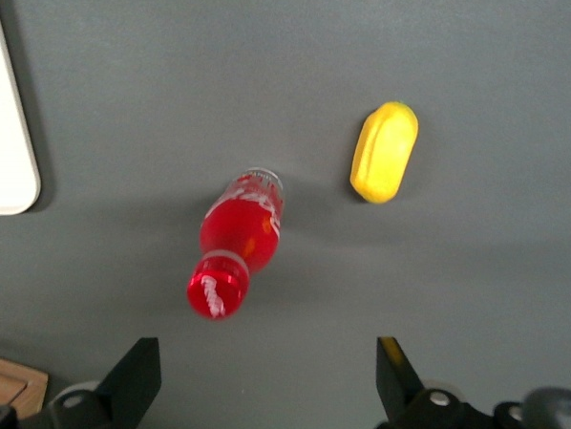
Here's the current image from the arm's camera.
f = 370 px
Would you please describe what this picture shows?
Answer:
A red bottle and a rounded yellow object are on a grey surface, with two black gripper fingers at the bottom, a white object at the left edge and part of a brown item in the lower left corner.
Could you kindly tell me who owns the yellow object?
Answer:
I'm sorry, but the photo can't show who owns the yellow object.
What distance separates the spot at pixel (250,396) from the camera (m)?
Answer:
0.416 metres.
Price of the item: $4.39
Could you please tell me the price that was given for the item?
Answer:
The price given for the item is $4.39.
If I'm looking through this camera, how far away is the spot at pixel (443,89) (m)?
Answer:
0.311 metres.
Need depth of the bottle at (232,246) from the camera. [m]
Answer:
0.195 metres.
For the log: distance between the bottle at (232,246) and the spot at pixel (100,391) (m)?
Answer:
0.099 metres.
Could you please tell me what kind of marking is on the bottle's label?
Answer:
White lettering
